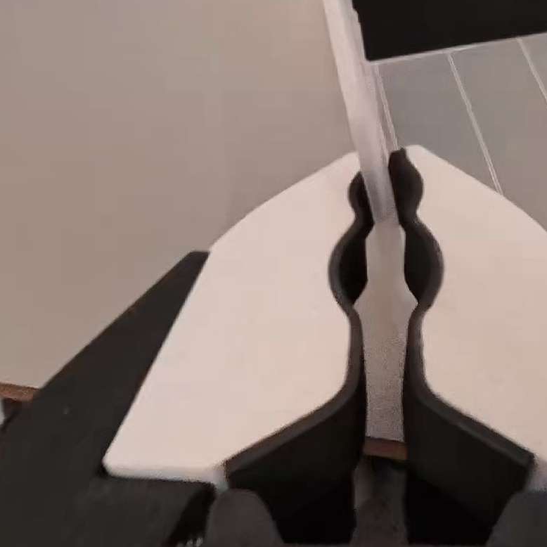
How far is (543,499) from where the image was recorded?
58 mm

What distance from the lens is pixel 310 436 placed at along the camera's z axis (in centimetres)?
7.0

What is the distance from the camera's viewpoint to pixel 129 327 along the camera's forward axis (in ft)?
0.289

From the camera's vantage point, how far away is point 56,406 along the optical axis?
0.079 meters

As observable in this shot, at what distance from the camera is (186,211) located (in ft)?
0.846

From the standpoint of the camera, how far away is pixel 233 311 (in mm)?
87

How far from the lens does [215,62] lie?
30.0 centimetres

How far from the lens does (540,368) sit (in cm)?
7.1
